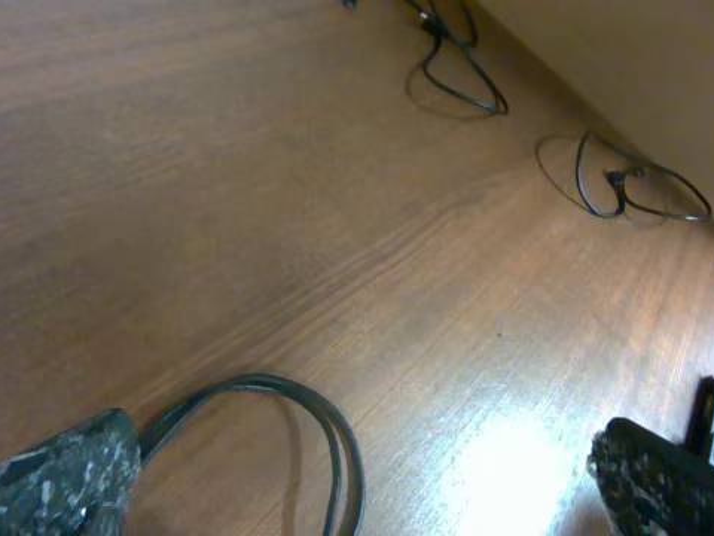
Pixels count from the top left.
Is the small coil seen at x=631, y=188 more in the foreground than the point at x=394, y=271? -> No
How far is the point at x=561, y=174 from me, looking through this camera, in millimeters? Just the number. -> 633
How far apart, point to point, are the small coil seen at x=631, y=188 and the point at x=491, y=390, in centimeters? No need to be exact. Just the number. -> 47
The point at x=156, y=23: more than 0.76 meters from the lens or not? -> No
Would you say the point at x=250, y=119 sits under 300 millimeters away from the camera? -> No
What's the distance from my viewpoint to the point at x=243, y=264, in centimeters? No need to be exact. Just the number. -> 37
